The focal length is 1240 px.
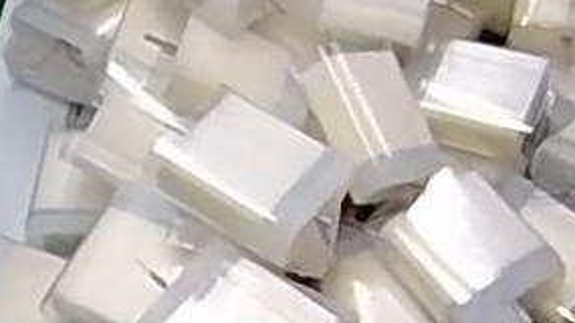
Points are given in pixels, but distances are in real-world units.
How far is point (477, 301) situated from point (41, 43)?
0.190 metres

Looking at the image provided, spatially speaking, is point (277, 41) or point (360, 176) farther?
point (277, 41)

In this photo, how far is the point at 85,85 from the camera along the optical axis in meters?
0.465

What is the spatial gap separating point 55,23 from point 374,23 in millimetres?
118

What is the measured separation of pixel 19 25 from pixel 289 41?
0.347 feet

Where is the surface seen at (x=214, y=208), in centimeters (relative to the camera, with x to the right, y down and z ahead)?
(-2.1, 1.4, 36.5)

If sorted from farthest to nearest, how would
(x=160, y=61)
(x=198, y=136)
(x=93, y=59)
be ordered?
(x=93, y=59)
(x=160, y=61)
(x=198, y=136)

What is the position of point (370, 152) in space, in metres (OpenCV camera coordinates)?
(0.026, -0.003, 0.390)

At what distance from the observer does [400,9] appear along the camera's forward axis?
430mm

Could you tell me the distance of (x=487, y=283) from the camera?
1.271ft

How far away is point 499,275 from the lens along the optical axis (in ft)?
1.268

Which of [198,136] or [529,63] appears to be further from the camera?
[529,63]

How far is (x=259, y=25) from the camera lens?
16.83 inches

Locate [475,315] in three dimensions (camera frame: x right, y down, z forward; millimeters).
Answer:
(57, 47, 377)

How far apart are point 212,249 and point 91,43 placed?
0.386ft

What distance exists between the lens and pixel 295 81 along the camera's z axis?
15.81 inches

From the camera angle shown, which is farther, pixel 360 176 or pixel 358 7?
pixel 358 7

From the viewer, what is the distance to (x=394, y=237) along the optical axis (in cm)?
39.7

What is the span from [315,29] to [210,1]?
3.9 cm

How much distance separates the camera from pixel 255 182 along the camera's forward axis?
37.0 cm

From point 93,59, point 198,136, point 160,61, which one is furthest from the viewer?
point 93,59

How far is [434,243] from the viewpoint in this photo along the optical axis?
1.294 ft

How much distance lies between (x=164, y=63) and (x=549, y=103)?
14.2 cm
